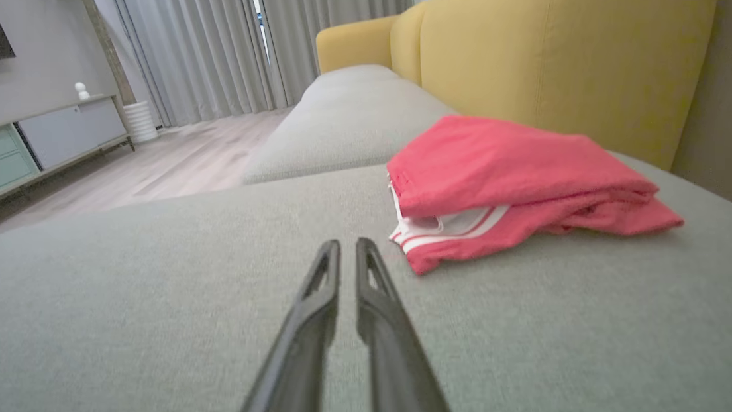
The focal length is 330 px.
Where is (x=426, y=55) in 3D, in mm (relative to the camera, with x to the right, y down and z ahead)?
(250, -626, 1402)

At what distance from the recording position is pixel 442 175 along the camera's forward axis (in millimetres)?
295

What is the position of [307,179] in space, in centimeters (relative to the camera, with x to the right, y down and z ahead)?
(-8.7, -4.0, 47.9)

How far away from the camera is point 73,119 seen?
2.102m

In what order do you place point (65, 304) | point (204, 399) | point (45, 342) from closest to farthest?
1. point (204, 399)
2. point (45, 342)
3. point (65, 304)

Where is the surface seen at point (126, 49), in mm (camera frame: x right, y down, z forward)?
(-2479, -1633, 3229)

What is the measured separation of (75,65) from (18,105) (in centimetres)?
69.5

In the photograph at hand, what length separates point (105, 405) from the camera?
0.183 m

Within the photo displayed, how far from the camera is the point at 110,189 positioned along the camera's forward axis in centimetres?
183.2

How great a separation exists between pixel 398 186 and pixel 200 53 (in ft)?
12.577

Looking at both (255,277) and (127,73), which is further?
(127,73)

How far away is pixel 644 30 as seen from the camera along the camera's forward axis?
0.530 m

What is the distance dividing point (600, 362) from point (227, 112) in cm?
401.6

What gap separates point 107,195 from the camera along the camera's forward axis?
1746 millimetres

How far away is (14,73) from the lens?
6.626 feet

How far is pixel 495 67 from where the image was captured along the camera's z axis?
0.698 m

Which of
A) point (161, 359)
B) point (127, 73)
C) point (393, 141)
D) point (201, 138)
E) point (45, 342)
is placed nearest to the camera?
point (161, 359)

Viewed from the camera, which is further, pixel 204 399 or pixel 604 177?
pixel 604 177

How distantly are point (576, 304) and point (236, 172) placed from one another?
1.808 metres

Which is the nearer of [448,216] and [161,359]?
[161,359]

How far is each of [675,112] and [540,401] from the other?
2.210ft

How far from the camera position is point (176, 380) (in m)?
0.193

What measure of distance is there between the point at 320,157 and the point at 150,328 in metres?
0.484
